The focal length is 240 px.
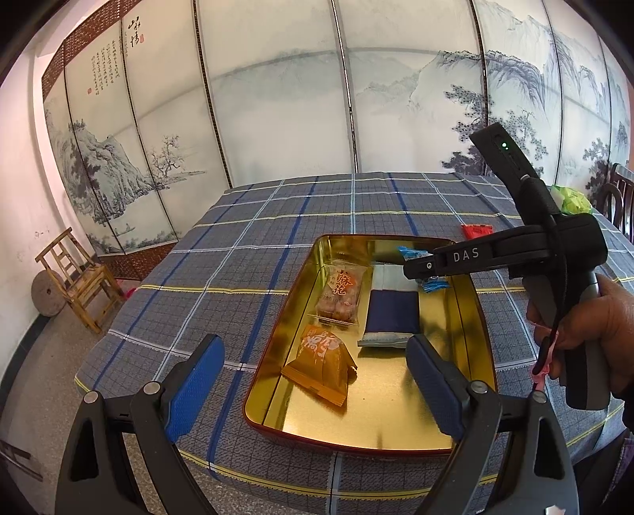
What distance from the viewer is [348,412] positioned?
175 millimetres

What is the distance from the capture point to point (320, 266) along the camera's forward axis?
0.306 metres

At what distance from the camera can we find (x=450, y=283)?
266 millimetres

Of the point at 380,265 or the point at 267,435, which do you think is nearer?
the point at 267,435

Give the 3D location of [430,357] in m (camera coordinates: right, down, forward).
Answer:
(0.046, 0.035, 0.085)

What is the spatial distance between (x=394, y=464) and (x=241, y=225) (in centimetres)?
48.0

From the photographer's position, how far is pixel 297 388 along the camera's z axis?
197 mm

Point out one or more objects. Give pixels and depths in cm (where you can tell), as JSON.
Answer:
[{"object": "orange packet", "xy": [321, 367], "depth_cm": 18.4}, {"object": "red packet", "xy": [476, 231]}, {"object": "wooden chair", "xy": [75, 277]}, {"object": "gold tin", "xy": [413, 416], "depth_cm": 16.2}, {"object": "navy-and-white packet", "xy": [390, 313], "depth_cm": 23.3}, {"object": "blue packet", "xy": [434, 283], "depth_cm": 20.8}]

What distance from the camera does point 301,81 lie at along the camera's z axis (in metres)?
0.631

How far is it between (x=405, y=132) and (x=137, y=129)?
1195mm

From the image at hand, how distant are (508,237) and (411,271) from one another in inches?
4.51

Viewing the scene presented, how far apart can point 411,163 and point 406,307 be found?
710 mm

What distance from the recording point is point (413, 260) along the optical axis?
0.211m

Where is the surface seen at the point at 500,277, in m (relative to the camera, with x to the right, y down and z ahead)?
(0.254, 0.010, 0.265)

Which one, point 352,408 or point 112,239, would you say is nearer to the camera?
point 352,408

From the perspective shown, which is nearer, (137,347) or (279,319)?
(279,319)

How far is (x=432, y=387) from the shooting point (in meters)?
0.077

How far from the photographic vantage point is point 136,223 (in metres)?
1.138
